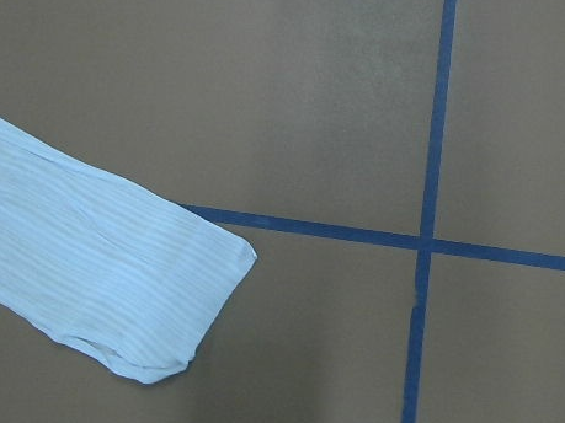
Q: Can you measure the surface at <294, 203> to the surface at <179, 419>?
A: About 16.9 cm
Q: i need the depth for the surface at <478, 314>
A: About 39.5 cm
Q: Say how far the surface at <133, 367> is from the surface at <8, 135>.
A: About 20.6 cm
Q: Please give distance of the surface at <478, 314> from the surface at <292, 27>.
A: About 26.1 cm
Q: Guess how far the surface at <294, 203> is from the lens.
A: About 42.2 cm
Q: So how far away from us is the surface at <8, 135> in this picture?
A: About 45.4 cm
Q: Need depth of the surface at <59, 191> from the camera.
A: About 44.1 cm
